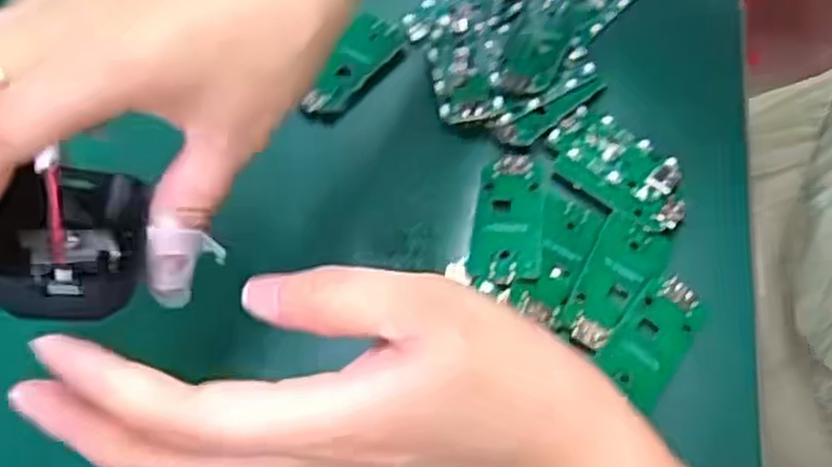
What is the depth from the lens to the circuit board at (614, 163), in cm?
35.7
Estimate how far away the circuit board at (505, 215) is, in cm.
34.5
